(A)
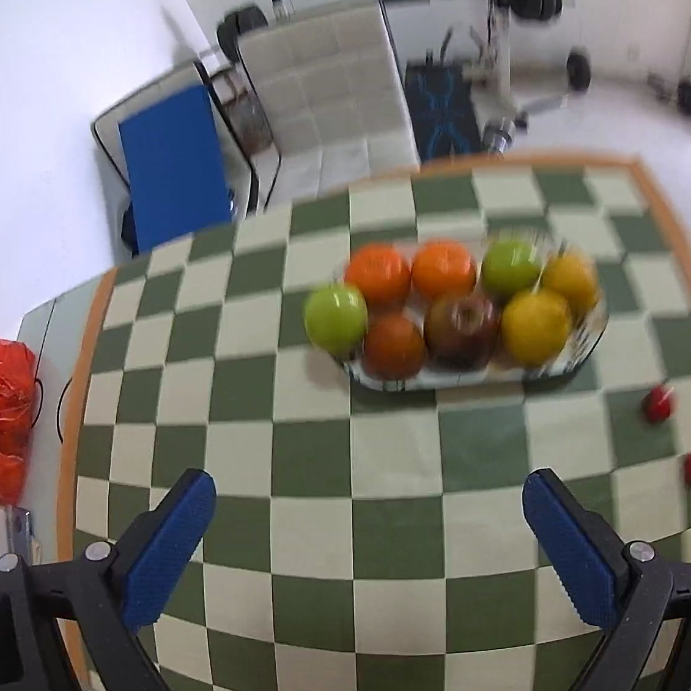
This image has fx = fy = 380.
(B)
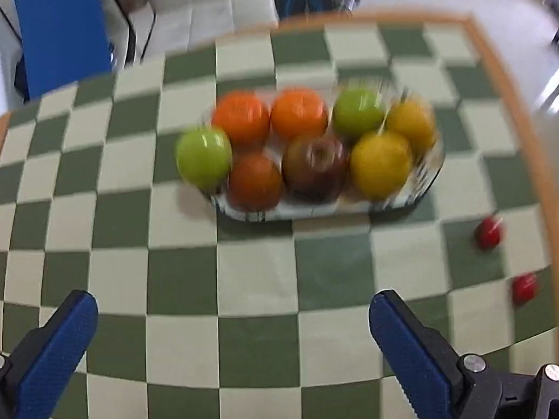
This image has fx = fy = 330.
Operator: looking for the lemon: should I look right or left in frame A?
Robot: right
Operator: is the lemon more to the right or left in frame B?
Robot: right
